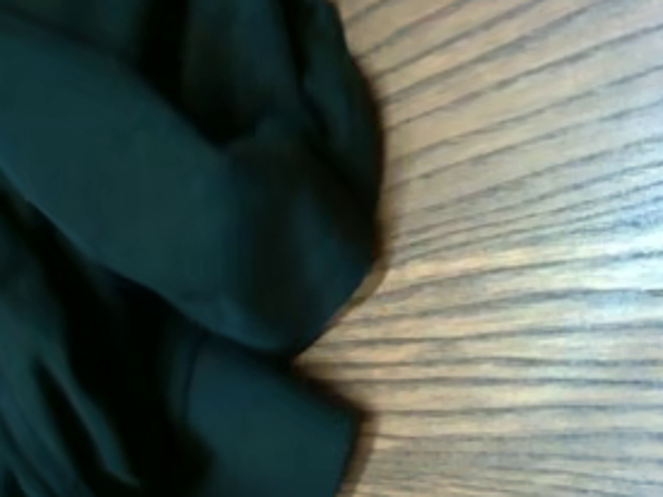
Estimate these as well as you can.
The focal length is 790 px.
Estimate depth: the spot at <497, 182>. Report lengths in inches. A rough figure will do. 9 in
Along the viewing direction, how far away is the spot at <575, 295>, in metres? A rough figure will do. 0.22 m
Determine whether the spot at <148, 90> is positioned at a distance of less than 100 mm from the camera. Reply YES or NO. NO
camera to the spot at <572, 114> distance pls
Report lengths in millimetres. 216 mm
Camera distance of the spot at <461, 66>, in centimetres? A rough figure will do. 23 cm
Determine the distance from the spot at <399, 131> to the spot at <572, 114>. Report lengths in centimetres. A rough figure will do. 5 cm
